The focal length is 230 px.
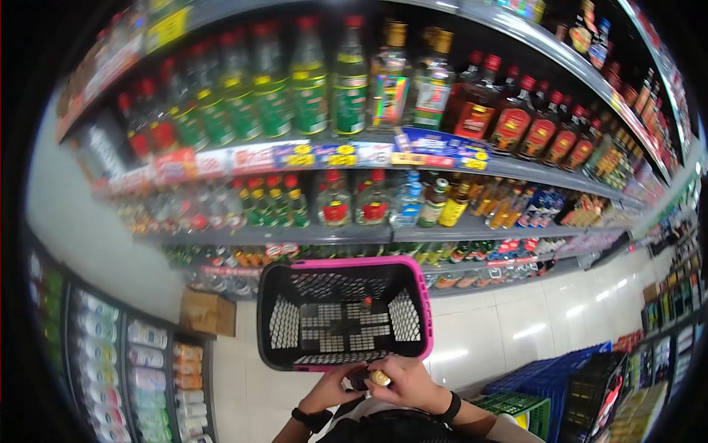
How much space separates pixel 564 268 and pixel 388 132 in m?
1.875

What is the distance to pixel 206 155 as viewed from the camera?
15.13 inches

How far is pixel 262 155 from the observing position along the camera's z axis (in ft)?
1.365

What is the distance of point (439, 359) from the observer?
1.314m

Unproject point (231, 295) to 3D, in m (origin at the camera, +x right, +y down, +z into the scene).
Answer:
(-0.812, 0.392, 1.099)

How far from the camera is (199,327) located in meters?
0.891

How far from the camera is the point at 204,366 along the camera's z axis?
35.32 inches

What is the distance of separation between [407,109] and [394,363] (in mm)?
475

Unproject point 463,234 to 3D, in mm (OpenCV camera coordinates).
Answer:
(348, 22, 808)

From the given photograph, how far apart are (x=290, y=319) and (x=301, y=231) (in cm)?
43.5

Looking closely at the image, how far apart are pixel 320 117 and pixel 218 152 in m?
0.237

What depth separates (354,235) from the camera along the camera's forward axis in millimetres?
769

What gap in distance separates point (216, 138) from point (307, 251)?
0.663m

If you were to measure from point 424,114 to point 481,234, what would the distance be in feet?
1.863

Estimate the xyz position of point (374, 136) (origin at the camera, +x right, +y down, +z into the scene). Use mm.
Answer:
(7, -205, 481)

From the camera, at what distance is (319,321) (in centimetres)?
103.4

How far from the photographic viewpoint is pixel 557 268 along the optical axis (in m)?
1.387

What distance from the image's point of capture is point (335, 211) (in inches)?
25.43
